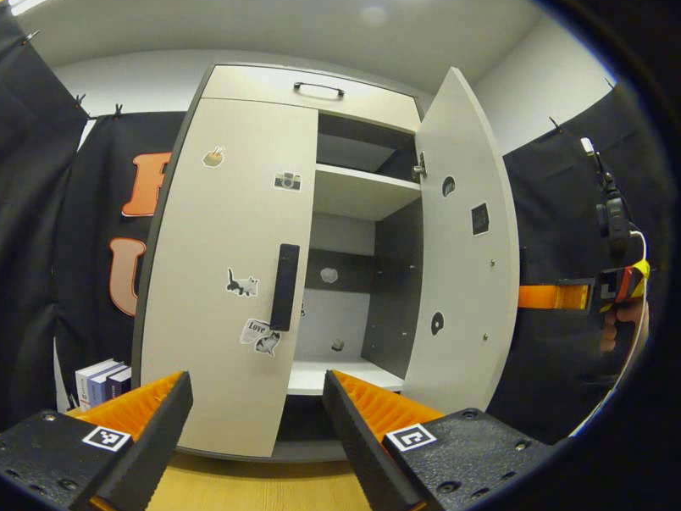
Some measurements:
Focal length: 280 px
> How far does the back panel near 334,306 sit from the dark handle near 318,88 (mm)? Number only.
645
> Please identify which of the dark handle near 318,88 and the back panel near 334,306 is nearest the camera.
dark handle
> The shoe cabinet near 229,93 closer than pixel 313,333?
Yes
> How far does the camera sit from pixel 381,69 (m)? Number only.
1.940
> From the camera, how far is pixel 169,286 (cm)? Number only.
36.6
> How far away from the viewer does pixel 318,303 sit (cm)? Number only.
75.1
